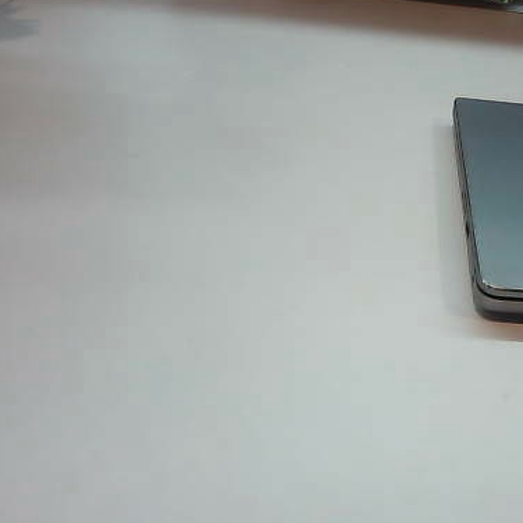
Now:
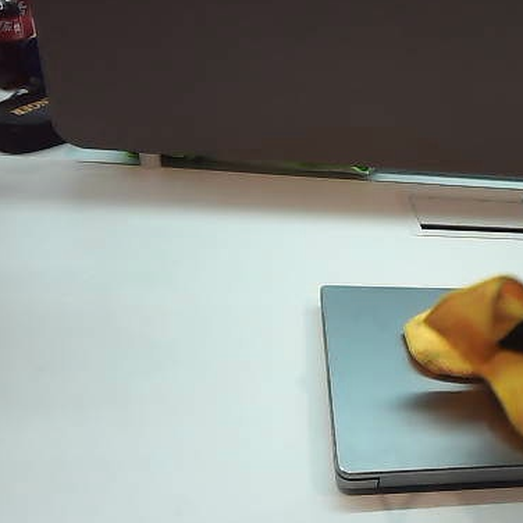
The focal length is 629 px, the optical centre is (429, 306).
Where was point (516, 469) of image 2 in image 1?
out of view
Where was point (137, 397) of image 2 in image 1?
[238, 194]
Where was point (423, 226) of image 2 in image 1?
out of view
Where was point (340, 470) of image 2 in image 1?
[483, 285]
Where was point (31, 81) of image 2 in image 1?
out of view
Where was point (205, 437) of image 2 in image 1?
[315, 242]
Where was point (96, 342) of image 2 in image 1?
[195, 138]
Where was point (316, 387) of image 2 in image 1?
[447, 205]
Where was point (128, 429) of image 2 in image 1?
[227, 224]
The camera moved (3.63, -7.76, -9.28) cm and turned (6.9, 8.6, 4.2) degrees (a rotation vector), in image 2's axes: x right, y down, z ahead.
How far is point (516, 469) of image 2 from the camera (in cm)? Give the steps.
In image 1: out of view, so can't triangulate
Depth ≈ 42.5 cm
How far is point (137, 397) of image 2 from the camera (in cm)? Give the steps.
In image 1: (238, 194)
Lens distortion: small
Without the rotation = (238, 194) rotated by (-6.9, -8.6, -4.2) degrees = (127, 285)
Disparity in y = 285 - 397 = -112 px
Pixels from centre = 285 - 306 = -21 px
Depth = (focal length × move down - pixels from centre × move ahead) / disparity = (629 × (-7.76) - (-21) × (-9.28)) / (-112) = (-4881.04 - 194.88) / (-112) = -5075.92 / (-112) = 45.3 cm
